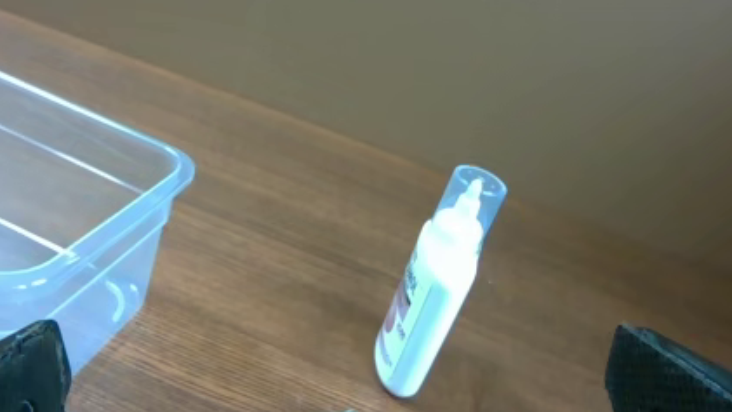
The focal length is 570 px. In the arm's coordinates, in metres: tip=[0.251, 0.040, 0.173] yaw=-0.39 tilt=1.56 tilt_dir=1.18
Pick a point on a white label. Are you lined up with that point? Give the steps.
White label: at (414, 287)
Going straight down, the gripper lands: below the picture
Gap right in the picture ≈ 0.071 m
Gap up in the picture ≈ 0.178 m
Picture right, in the arm's axes = (cos(yaw), sin(yaw)) = (cos(-0.39), sin(-0.39)) = (0.925, -0.380)
Picture up, in the arm's axes = (-sin(yaw), cos(yaw)) = (0.380, 0.925)
Move = gap right × picture right + gap up × picture up = 0.071 × (0.925, -0.380) + 0.178 × (0.380, 0.925) = (0.133, 0.138) m
Goal = tip + move = (0.251, 0.040) + (0.133, 0.138) = (0.384, 0.178) m
Length of the move = √(0.133² + 0.138²) = 0.192 m
Lined up (within 0.02 m)? 0.192 ≥ 0.02, so no
